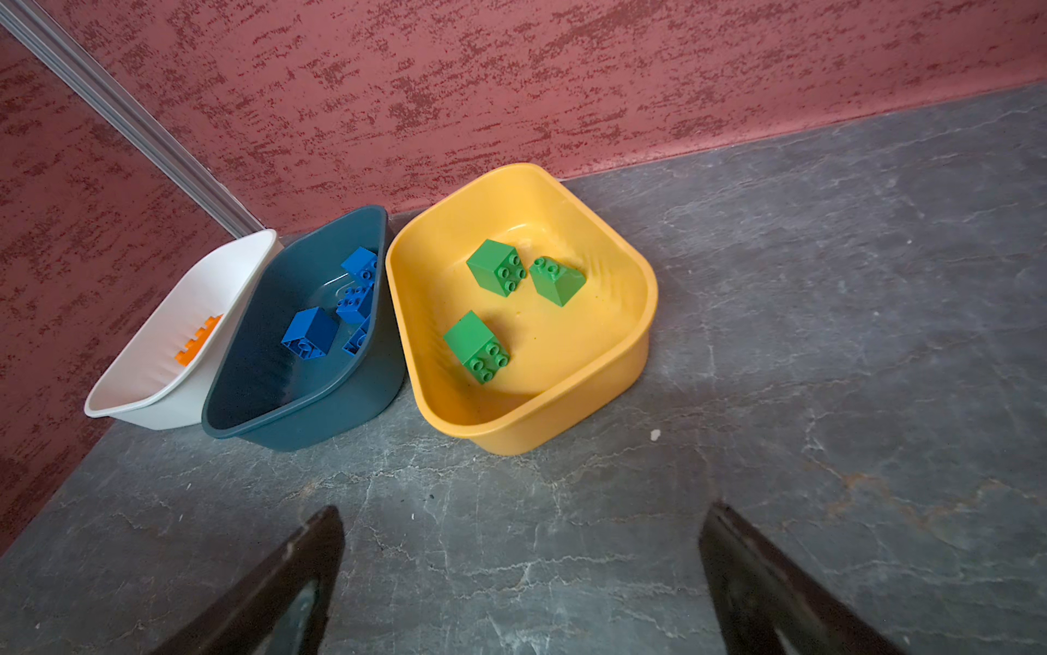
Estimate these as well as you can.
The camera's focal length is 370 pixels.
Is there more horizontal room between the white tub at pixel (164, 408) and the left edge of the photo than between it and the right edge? no
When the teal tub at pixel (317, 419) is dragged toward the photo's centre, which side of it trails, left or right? left
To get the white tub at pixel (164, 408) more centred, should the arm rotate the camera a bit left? yes
